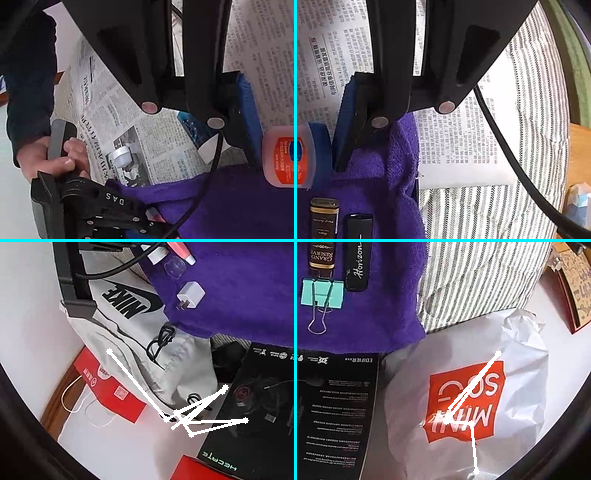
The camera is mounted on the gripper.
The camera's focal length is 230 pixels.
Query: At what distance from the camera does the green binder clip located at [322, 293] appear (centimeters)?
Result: Depth: 21.7 centimetres.
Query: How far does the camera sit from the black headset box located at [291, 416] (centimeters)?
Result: Depth: 21.3 centimetres.
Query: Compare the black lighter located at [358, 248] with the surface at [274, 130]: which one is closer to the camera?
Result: Looks like the surface at [274, 130].
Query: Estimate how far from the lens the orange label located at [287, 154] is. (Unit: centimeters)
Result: I'd say 10.6 centimetres.
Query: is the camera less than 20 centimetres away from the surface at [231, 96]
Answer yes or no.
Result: Yes
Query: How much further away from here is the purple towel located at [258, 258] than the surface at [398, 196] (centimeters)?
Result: 10.2 centimetres.
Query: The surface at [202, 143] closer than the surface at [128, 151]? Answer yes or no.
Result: Yes
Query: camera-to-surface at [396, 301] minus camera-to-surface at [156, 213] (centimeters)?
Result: About -4.9 centimetres.
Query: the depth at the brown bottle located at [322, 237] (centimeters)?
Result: 18.6 centimetres from the camera.
